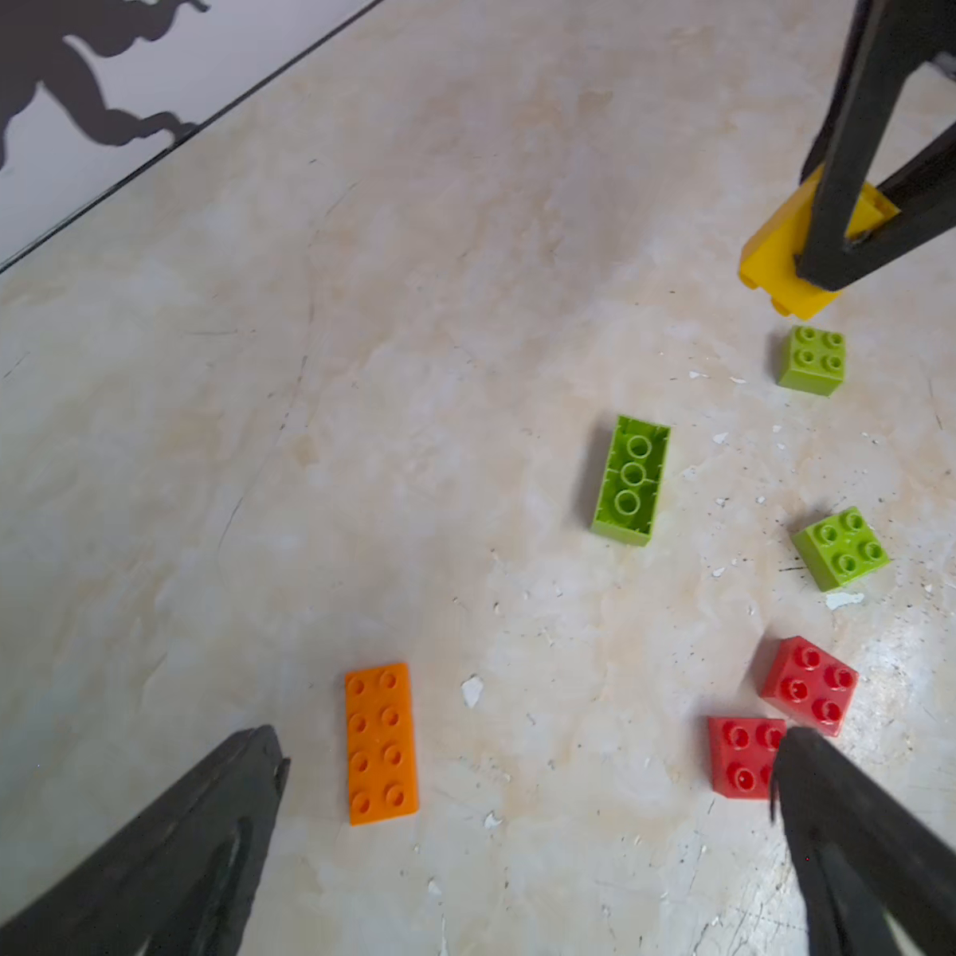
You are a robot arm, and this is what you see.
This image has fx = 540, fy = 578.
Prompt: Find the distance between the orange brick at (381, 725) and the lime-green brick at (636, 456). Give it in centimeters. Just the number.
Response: 19.0

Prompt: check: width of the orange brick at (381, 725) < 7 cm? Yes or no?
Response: Yes.

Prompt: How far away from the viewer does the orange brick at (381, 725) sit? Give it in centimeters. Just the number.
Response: 26.3

